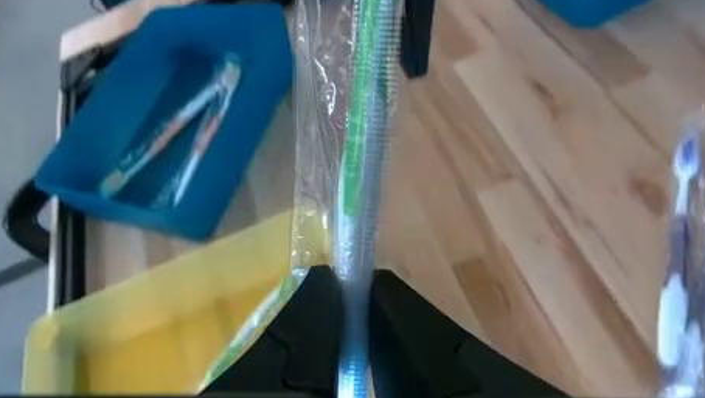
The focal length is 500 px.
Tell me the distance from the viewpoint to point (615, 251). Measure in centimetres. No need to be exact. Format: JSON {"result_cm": 37}
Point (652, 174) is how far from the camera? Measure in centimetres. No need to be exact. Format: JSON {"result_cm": 39}
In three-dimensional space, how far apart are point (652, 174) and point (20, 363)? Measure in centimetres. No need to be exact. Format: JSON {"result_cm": 172}
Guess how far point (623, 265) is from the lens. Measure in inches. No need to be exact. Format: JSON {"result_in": 14}
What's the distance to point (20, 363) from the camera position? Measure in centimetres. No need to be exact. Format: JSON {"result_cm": 145}
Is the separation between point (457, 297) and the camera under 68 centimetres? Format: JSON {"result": true}
